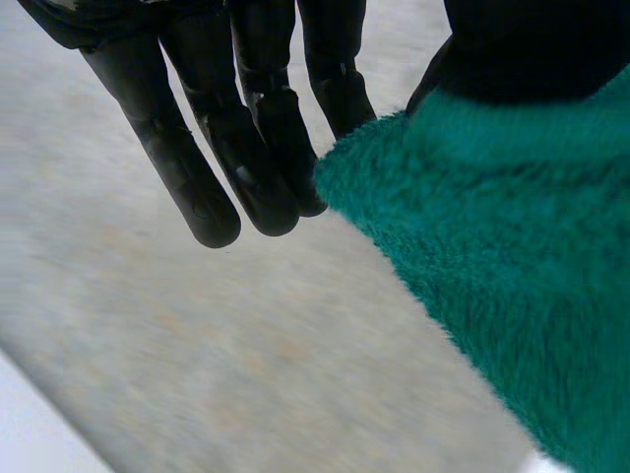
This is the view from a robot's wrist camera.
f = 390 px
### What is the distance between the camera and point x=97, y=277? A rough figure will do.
About 68 centimetres from the camera.

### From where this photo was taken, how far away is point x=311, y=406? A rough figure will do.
I'd say 63 centimetres.

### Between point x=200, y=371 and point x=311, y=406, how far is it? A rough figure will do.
About 19 centimetres apart.

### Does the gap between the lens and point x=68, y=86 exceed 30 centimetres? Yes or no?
Yes

